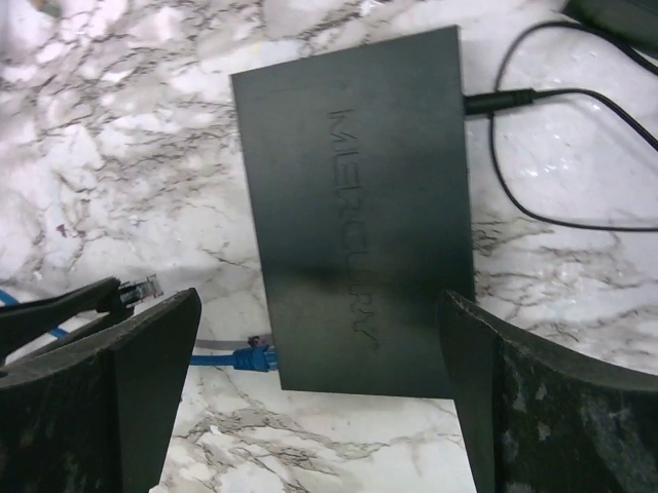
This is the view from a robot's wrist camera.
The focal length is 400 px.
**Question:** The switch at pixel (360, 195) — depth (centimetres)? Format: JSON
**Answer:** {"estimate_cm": 18}

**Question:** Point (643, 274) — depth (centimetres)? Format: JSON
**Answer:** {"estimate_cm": 17}

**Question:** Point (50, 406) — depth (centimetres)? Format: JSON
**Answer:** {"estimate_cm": 7}

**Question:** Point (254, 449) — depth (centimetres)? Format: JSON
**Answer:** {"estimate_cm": 26}

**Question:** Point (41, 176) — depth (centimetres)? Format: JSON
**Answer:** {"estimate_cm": 26}

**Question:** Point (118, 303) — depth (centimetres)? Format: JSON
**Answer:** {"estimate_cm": 20}

